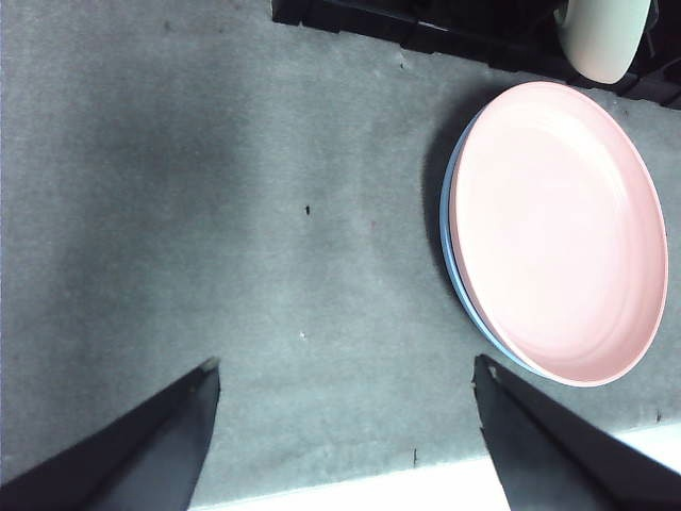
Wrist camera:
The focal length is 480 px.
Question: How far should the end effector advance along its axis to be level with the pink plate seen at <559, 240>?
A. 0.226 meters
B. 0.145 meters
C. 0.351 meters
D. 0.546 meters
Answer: A. 0.226 meters

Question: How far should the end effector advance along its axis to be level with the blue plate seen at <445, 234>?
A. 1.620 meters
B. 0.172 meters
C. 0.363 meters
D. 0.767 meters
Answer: B. 0.172 meters

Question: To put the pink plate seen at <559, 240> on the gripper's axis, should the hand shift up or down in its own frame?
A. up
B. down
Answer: B. down

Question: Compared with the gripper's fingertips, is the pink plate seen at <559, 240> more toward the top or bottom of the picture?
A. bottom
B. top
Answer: B. top

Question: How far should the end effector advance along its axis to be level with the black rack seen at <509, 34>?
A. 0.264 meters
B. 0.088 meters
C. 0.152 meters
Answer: A. 0.264 meters

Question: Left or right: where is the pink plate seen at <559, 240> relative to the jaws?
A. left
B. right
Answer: B. right

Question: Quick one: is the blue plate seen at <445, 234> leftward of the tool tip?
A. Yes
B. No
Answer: B. No

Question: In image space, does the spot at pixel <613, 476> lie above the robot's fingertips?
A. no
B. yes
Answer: A. no

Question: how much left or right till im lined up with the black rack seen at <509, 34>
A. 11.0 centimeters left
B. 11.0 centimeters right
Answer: B. 11.0 centimeters right

